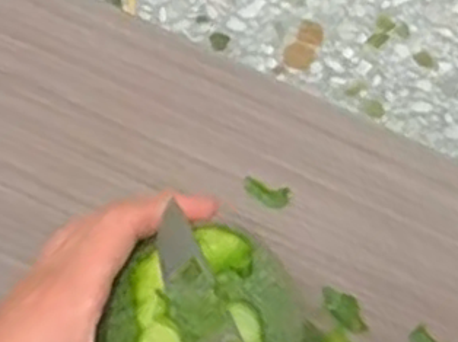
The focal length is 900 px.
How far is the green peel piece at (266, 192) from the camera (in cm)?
49.3
